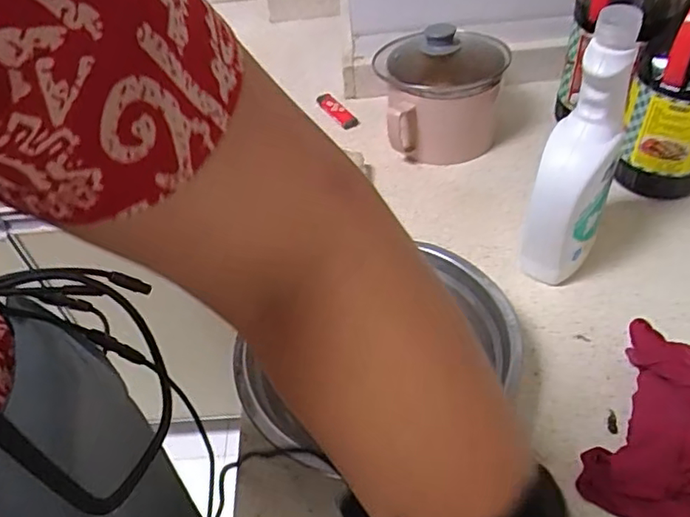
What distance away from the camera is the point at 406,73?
75.5 cm

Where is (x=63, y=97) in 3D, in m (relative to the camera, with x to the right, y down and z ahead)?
(-0.068, -0.039, 0.139)

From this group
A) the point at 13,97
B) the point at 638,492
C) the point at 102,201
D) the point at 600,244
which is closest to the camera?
the point at 13,97

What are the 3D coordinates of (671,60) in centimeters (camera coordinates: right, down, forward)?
(32.9, -19.9, 57.7)

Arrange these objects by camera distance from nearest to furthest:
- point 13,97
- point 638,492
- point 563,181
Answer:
point 13,97 < point 638,492 < point 563,181

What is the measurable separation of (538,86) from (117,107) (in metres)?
0.830

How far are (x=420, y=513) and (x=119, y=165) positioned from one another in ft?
0.533

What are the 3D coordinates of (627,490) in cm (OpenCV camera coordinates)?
(20.4, 16.8, 41.4)

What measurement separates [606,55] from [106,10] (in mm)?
425

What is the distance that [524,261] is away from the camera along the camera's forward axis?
56.8 centimetres

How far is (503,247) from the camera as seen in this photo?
61.6 centimetres

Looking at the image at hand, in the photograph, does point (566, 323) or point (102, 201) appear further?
point (566, 323)

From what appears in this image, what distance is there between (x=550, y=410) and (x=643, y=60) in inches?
16.33

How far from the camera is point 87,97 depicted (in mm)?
145

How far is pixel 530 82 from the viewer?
866mm

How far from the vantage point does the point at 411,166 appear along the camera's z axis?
723mm

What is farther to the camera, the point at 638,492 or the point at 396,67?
the point at 396,67

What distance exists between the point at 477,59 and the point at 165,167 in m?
0.651

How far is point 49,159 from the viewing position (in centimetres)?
14.9

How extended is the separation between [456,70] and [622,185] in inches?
9.71

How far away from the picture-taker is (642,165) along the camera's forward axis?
0.644 metres

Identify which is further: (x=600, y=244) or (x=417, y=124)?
(x=417, y=124)

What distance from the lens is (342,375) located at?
0.703 feet
